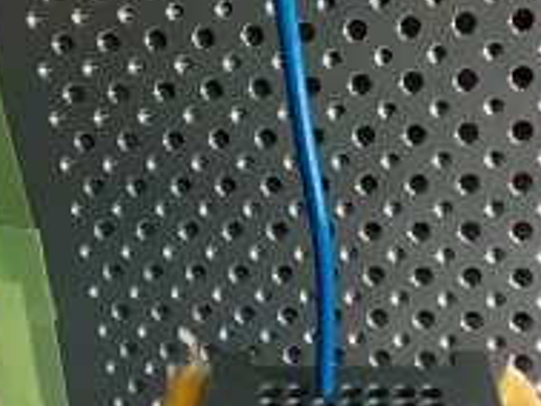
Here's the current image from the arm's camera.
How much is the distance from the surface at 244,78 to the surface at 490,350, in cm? ~15.1 cm
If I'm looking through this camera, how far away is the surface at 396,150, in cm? 33.5 cm or so.
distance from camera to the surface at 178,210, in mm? 372 mm from the camera.
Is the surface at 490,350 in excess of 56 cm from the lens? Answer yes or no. no
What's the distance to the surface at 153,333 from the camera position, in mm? It's about 399 mm away.
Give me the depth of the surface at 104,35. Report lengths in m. Close to 0.355 m.
